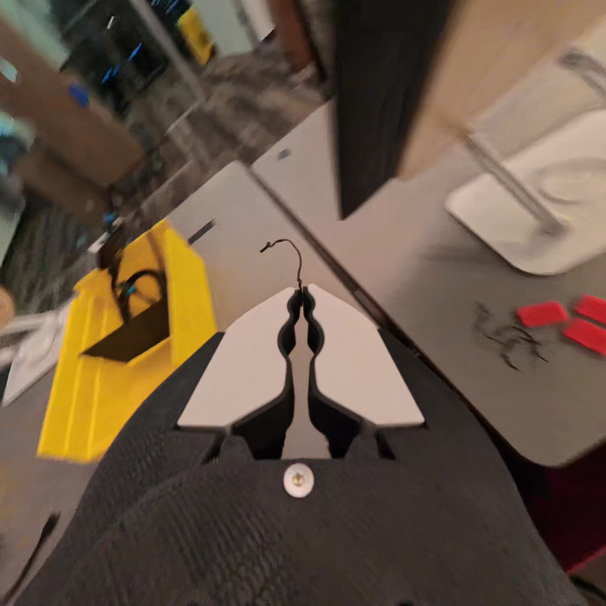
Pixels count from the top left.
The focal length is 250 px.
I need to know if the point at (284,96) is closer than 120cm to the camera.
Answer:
No
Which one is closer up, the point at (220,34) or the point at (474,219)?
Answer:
The point at (474,219)
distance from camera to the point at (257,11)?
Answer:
Approximately 292cm
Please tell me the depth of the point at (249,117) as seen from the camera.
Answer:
Approximately 243cm
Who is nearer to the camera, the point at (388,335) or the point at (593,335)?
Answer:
The point at (388,335)
